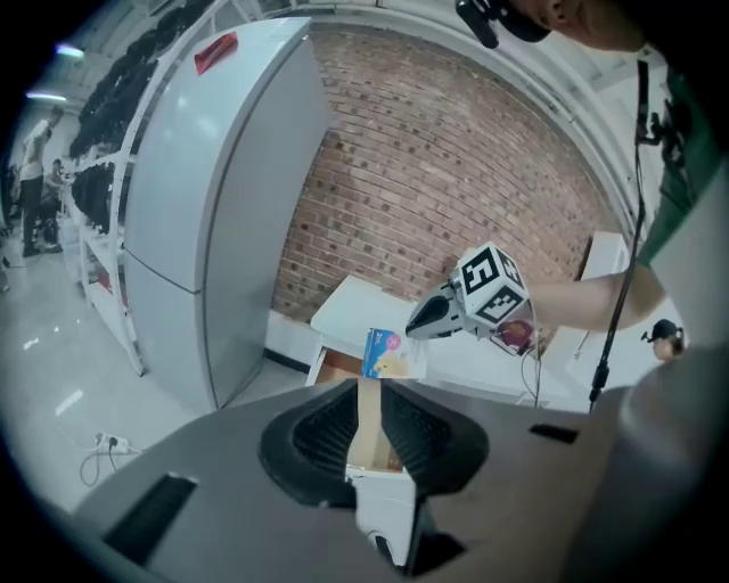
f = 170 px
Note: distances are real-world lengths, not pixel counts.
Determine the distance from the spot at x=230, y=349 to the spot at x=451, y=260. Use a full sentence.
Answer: The real-world distance between the spot at x=230, y=349 and the spot at x=451, y=260 is approximately 120.0 centimetres.
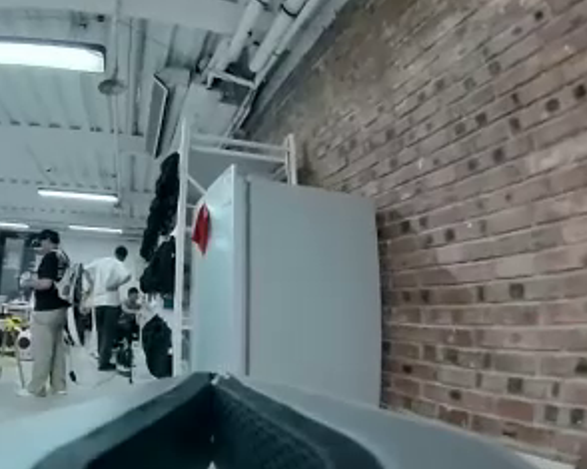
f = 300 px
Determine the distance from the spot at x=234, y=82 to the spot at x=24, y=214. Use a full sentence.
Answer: The real-world distance between the spot at x=234, y=82 and the spot at x=24, y=214 is approximately 414.8 centimetres.
